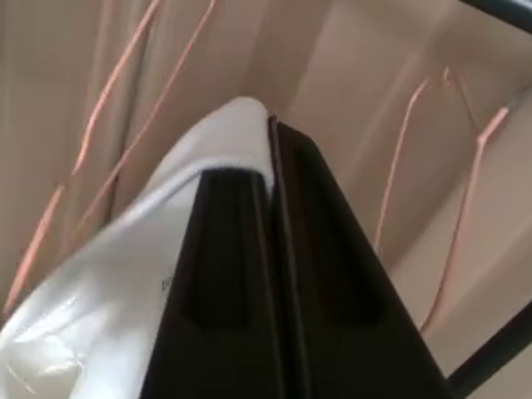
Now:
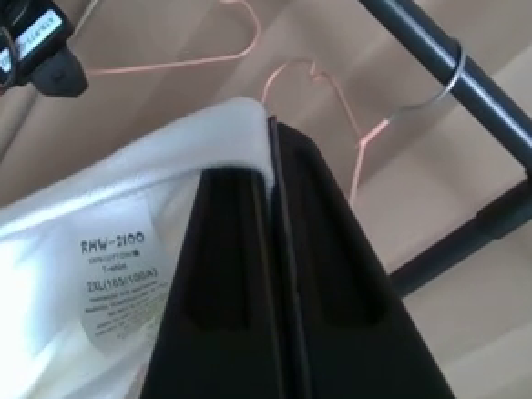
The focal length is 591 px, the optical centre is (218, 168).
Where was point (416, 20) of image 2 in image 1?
out of view
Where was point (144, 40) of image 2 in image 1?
[203, 72]
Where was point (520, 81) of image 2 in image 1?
out of view
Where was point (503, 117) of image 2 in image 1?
out of view
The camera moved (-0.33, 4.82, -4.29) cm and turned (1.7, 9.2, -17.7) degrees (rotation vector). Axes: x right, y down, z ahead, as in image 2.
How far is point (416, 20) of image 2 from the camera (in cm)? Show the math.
Match in image 1: out of view, so can't triangulate
Estimated depth ≈ 33.1 cm
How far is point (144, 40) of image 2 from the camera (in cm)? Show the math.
Match in image 1: (203, 72)
Lens distortion: small
Without the rotation = (203, 72) rotated by (-1.7, -9.2, 17.7) degrees = (136, 74)
Parallax in y = 74 − 40 = 34 px
Pixels from centre = 74 − 168 = -94 px
Depth = (focal length × move down − pixels from centre × move ahead) ÷ parallax = (591 × 4.82 − (-94) × (-4.29)) ÷ 34 = (2848.62 − 403.26) ÷ 34 = 2445.36 ÷ 34 = 71.9 cm
